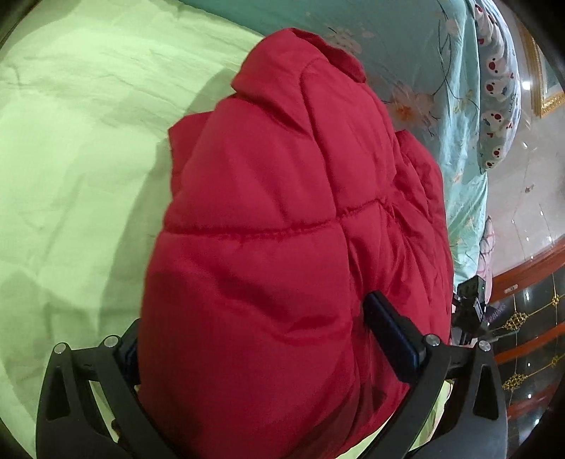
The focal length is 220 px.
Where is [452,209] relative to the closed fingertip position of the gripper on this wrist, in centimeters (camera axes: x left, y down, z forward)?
(-62.8, -10.8, 43.2)

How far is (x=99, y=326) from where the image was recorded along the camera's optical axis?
74 millimetres

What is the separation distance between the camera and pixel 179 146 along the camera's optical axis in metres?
0.117

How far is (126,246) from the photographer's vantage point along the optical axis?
96 millimetres

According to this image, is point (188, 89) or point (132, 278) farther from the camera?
point (188, 89)

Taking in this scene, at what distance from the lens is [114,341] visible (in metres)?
0.062

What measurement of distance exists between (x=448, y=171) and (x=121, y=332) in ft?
1.985

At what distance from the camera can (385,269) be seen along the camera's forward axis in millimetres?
105

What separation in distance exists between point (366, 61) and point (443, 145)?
23.8 cm

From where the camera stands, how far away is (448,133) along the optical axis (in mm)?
278

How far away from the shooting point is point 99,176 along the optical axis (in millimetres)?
90

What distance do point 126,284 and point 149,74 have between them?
146 millimetres

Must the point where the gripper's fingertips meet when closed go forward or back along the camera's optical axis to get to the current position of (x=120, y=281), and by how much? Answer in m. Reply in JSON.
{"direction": "back", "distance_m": 0.041}

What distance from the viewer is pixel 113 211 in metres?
0.094

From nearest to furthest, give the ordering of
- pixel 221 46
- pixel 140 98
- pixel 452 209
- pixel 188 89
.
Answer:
pixel 140 98, pixel 188 89, pixel 221 46, pixel 452 209

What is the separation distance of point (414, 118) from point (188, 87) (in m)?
0.337

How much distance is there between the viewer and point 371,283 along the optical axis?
100 millimetres

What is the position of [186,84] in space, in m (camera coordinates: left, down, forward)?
(0.066, -0.114, 0.132)

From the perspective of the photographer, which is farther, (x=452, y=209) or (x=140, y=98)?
(x=452, y=209)

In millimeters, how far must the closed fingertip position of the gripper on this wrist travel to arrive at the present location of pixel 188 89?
158

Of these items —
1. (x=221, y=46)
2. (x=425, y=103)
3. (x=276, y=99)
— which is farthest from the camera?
(x=425, y=103)

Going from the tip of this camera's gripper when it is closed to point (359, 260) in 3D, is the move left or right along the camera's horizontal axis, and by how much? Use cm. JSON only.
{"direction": "right", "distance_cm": 4.2}

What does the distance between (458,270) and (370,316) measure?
1040mm

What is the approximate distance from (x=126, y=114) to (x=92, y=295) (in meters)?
0.111

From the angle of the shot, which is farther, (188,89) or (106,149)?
(188,89)

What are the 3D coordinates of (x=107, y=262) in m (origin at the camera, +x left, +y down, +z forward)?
(0.083, 0.016, 0.087)

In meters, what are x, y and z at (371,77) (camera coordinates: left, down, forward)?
(-0.138, -0.212, 0.224)
